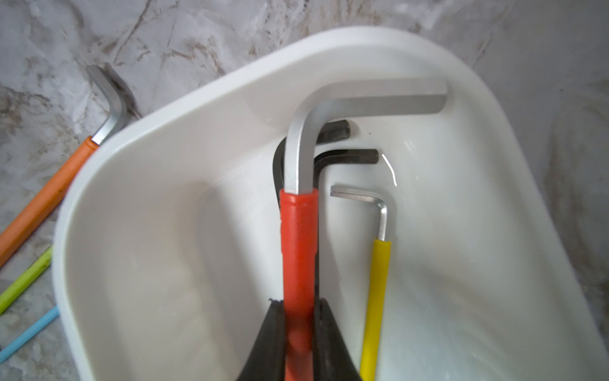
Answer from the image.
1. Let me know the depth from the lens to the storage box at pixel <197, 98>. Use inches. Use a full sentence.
In this image, the depth of the storage box at pixel <197, 98> is roughly 2.9 inches.
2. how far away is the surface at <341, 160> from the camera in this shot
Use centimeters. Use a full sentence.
The distance from the camera to the surface at <341, 160> is 12.6 centimeters.
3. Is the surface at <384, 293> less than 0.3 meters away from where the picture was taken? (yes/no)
Yes
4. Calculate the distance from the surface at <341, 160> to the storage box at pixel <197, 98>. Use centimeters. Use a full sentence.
Measured point to point, the surface at <341, 160> and the storage box at pixel <197, 98> are 8.1 centimeters apart.
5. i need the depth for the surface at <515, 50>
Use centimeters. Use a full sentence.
Relative to the camera, the surface at <515, 50> sits at a depth of 12.3 centimeters.
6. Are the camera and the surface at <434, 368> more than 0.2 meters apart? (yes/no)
No
